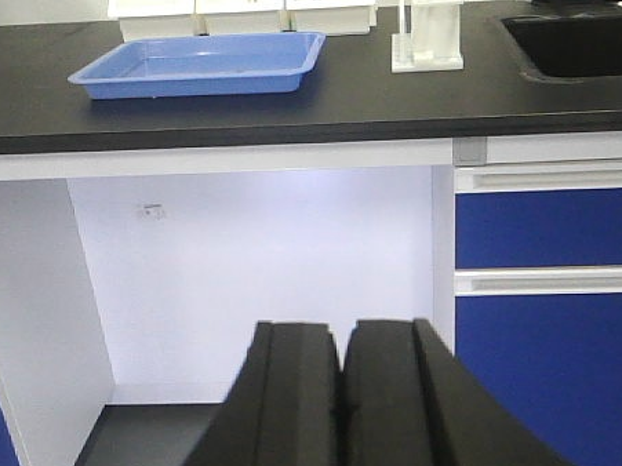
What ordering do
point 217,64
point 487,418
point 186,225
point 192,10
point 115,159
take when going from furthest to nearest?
point 186,225, point 192,10, point 217,64, point 115,159, point 487,418

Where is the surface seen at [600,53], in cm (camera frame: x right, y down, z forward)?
(52.8, -32.9, 120.1)

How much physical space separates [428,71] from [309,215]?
16.08 inches

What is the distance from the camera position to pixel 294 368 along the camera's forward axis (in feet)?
0.323

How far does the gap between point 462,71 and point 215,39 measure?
412 mm

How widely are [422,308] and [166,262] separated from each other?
1.651 ft

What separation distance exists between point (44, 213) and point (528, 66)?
2.701 ft

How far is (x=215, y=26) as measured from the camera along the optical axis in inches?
47.43

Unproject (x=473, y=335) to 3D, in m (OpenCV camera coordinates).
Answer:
(0.215, 0.136, 0.900)

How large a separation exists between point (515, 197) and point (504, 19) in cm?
53.3

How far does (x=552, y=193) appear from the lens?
79.8 centimetres

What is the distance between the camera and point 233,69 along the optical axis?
1.047 meters

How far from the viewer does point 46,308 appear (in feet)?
3.908

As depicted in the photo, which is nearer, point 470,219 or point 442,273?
point 470,219

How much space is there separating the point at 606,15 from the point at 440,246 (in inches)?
21.80

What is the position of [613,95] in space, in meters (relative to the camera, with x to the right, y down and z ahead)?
(0.354, -0.161, 0.774)

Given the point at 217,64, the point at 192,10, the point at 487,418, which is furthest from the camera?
the point at 192,10

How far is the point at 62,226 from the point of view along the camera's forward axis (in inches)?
49.11

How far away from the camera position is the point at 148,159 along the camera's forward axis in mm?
820

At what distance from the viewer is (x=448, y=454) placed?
7.9cm

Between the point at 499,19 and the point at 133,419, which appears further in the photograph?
the point at 133,419

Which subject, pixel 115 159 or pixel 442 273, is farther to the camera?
pixel 442 273

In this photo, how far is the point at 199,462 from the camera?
8.0cm
